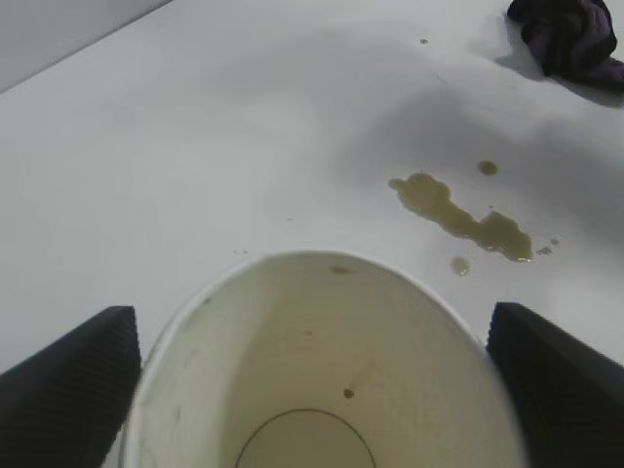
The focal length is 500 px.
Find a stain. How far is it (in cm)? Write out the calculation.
Pixel: (423, 194)
Edges: (392, 179), (531, 254)
Size in pixels = √((531 − 392)² + (254 − 179)²) = 158 px
True size ≈ 8.4 cm
Distance from the camera = focal length × true size / size in pixels = 500 × 8.4 / 158 = 26.6 cm
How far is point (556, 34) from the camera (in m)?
0.333
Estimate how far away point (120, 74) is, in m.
0.334
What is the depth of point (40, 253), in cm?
25.1
